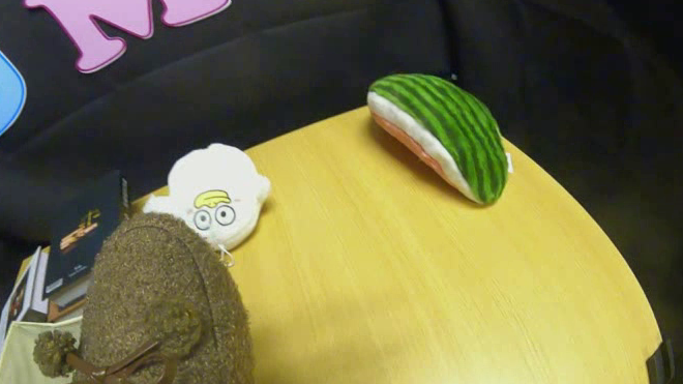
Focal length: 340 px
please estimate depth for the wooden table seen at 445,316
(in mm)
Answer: 365 mm.
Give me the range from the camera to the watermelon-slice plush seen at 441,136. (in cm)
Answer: 43.9 cm.
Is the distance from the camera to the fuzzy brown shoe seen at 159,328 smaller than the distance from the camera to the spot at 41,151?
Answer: Yep.
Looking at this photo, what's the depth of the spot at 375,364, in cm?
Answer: 33.2 cm.
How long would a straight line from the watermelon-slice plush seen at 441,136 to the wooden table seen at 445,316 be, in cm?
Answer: 25.5 cm.
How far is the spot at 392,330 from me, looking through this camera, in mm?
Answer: 361 mm.
